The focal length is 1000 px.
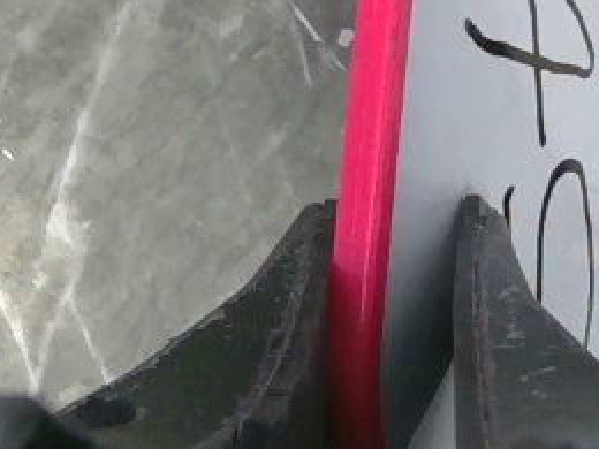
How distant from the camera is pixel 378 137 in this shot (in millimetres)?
118

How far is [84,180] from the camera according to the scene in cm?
35.8

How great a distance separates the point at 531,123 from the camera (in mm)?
165

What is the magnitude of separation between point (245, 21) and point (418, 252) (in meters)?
0.253

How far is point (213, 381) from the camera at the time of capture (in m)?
0.087

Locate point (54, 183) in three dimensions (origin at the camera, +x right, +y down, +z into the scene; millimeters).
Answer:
(-82, -15, 356)

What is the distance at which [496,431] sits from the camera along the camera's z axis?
7.2cm

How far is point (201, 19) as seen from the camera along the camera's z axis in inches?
14.27

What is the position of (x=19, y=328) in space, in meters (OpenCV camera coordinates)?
(-0.092, 0.033, 0.356)

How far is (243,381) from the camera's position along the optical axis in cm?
8.7

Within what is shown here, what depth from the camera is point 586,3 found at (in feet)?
0.615

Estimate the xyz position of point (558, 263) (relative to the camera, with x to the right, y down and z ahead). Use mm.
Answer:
(49, 7, 184)

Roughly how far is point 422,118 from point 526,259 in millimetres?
50

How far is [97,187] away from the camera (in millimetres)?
358
